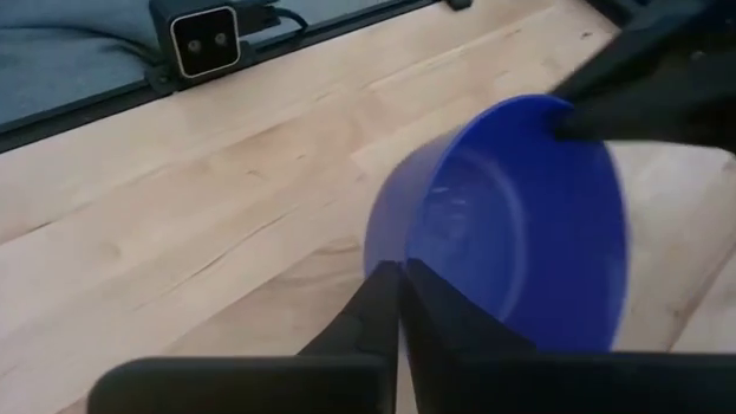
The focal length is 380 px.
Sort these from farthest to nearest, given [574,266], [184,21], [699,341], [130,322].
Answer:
1. [699,341]
2. [184,21]
3. [130,322]
4. [574,266]

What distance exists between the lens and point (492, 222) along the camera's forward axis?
160mm

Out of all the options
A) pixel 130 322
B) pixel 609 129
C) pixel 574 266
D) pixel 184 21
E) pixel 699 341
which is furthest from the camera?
pixel 699 341

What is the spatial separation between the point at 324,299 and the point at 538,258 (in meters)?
0.11

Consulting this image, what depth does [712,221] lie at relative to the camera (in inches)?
12.16

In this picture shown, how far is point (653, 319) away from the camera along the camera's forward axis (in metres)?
0.25

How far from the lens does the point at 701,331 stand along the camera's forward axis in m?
0.26

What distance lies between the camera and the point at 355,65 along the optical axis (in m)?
0.31

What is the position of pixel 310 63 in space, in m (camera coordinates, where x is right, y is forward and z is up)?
(-0.045, 0.299, 0.112)

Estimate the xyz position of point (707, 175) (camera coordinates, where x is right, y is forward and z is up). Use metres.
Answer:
(0.295, 0.334, 0.027)

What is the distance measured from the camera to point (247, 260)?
0.707 feet

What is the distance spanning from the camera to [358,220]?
24.3cm

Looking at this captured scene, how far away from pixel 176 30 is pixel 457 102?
20.7cm

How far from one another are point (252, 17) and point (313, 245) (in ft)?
0.53

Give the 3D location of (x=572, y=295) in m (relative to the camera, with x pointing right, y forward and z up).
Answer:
(0.083, 0.154, -0.036)

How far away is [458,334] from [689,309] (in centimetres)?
29.1

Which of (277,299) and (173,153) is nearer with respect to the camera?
(277,299)

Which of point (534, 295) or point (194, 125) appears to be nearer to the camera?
point (534, 295)

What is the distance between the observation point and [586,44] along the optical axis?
15.44 inches

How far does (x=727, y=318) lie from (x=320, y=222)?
0.29m

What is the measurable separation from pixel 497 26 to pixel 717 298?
0.29 meters

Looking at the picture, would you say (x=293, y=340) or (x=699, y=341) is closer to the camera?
(x=293, y=340)

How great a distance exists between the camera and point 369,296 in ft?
0.26
